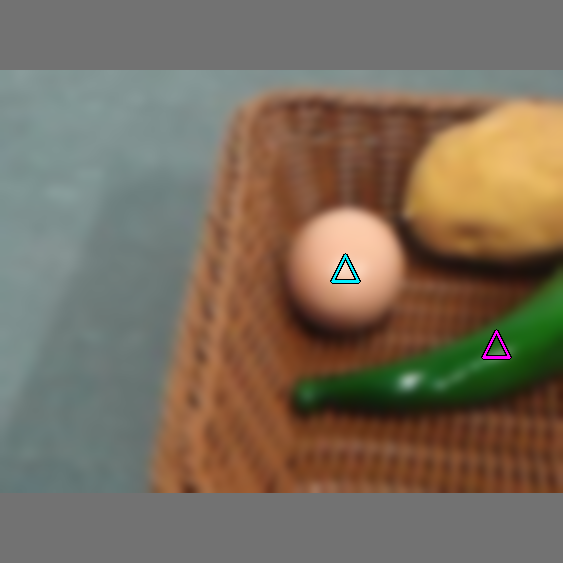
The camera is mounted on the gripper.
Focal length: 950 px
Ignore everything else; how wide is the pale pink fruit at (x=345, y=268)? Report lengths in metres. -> approx. 0.044 m
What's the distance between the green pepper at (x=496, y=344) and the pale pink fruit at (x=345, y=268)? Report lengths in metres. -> approx. 0.058 m
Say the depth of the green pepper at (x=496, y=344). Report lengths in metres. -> approx. 0.312 m
